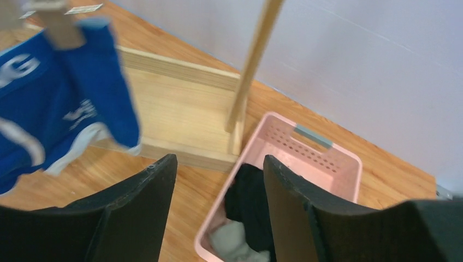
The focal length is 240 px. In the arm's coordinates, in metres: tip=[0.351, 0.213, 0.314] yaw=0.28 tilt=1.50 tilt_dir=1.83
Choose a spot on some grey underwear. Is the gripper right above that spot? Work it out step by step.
Grey underwear: at (235, 243)
Going straight down, the gripper lands at: (191, 247)
Gap right in the image ≈ 0.069 m
Gap up in the image ≈ 0.004 m
Image right, in the arm's axes = (cos(yaw), sin(yaw)) = (cos(0.28), sin(0.28)) = (0.961, 0.276)
Image up, in the arm's axes = (-sin(yaw), cos(yaw)) = (-0.276, 0.961)
Move = gap right * image right + gap up * image up = 0.069 * (0.961, 0.276) + 0.004 * (-0.276, 0.961) = (0.065, 0.023) m
Target = tip + move = (0.351, 0.213) + (0.065, 0.023) = (0.416, 0.236) m
Length of the move = sqrt(0.065^2 + 0.023^2) = 0.069 m
Lined up (within 0.02 m)? 0.069 >= 0.02, so no
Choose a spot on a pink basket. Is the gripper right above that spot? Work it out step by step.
Pink basket: at (327, 158)
Going straight down, the gripper lands at: (191, 247)
Gap right in the image ≈ 0.260 m
Gap up in the image ≈ 0.167 m
Image right, in the arm's axes = (cos(yaw), sin(yaw)) = (cos(0.28), sin(0.28)) = (0.961, 0.276)
Image up, in the arm's axes = (-sin(yaw), cos(yaw)) = (-0.276, 0.961)
Move = gap right * image right + gap up * image up = 0.260 * (0.961, 0.276) + 0.167 * (-0.276, 0.961) = (0.204, 0.232) m
Target = tip + move = (0.351, 0.213) + (0.204, 0.232) = (0.555, 0.445) m
Length of the move = sqrt(0.204^2 + 0.232^2) = 0.309 m
Lined up (within 0.02 m)? 0.309 >= 0.02, so no
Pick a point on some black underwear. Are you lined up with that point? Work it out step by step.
Black underwear: at (251, 202)
Going straight down, the gripper lands at: (191, 247)
Gap right in the image ≈ 0.080 m
Gap up in the image ≈ 0.051 m
Image right, in the arm's axes = (cos(yaw), sin(yaw)) = (cos(0.28), sin(0.28)) = (0.961, 0.276)
Image up, in the arm's axes = (-sin(yaw), cos(yaw)) = (-0.276, 0.961)
Move = gap right * image right + gap up * image up = 0.080 * (0.961, 0.276) + 0.051 * (-0.276, 0.961) = (0.063, 0.071) m
Target = tip + move = (0.351, 0.213) + (0.063, 0.071) = (0.414, 0.284) m
Length of the move = sqrt(0.063^2 + 0.071^2) = 0.095 m
Lined up (within 0.02 m)? 0.095 >= 0.02, so no
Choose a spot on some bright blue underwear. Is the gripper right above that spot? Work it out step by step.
Bright blue underwear: at (65, 109)
Going straight down, the gripper lands at: (191, 247)
Gap right in the image ≈ -0.146 m
Gap up in the image ≈ 0.081 m
Image right, in the arm's axes = (cos(yaw), sin(yaw)) = (cos(0.28), sin(0.28)) = (0.961, 0.276)
Image up, in the arm's axes = (-sin(yaw), cos(yaw)) = (-0.276, 0.961)
Move = gap right * image right + gap up * image up = -0.146 * (0.961, 0.276) + 0.081 * (-0.276, 0.961) = (-0.163, 0.038) m
Target = tip + move = (0.351, 0.213) + (-0.163, 0.038) = (0.188, 0.251) m
Length of the move = sqrt((-0.163)^2 + 0.038^2) = 0.167 m
Lined up (within 0.02 m)? 0.167 >= 0.02, so no
